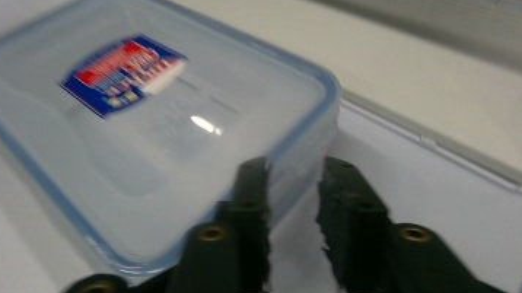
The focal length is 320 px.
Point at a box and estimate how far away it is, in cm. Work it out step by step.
Pixel: (131, 96)
Opposite edges: (52, 197), (247, 37)
Size in the image = sqrt((247 - 52)**2 + (197 - 37)**2) = 252 px
Physical size ~ 11.6 cm
Depth = focal length * physical size / size in the image = 320 * 11.6 / 252 = 14.7 cm
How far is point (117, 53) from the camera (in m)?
0.164
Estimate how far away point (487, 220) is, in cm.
16.6
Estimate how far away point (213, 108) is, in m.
0.137
